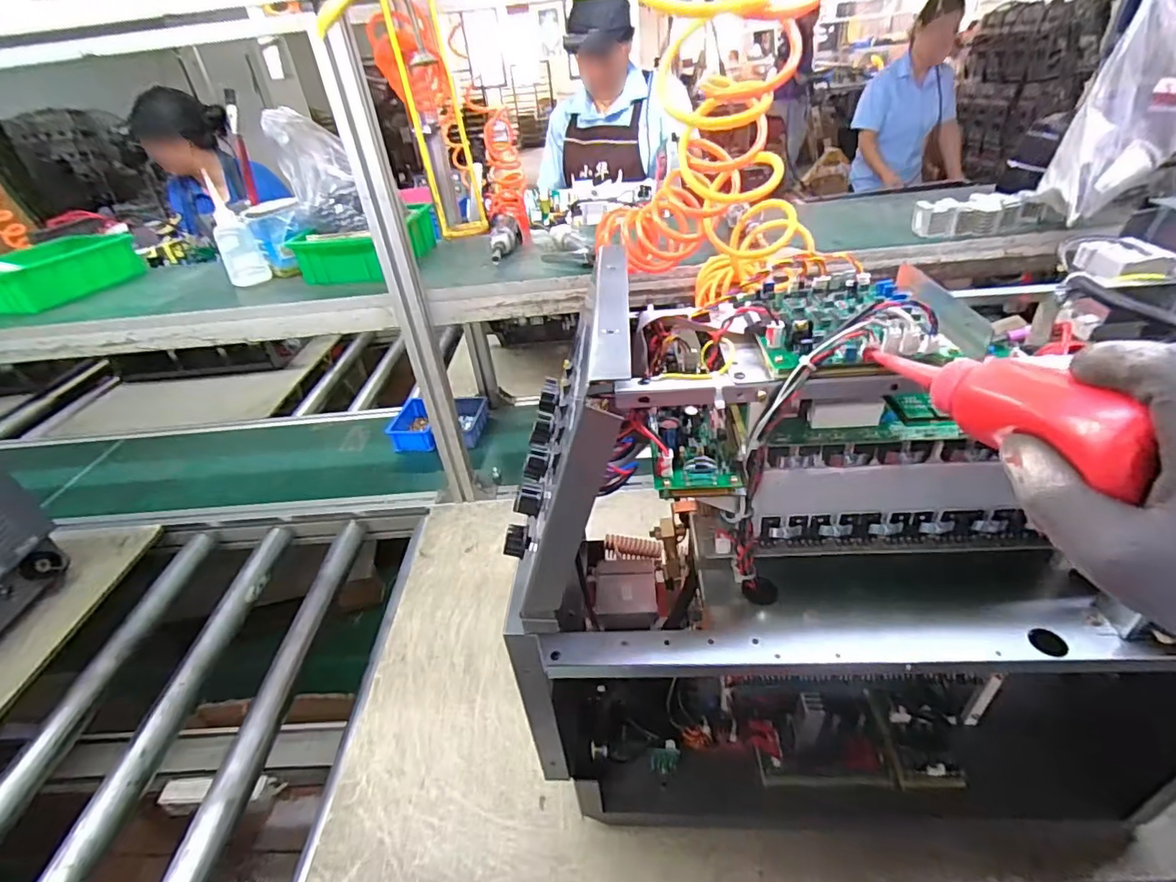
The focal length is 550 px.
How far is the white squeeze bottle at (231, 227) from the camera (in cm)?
95.5
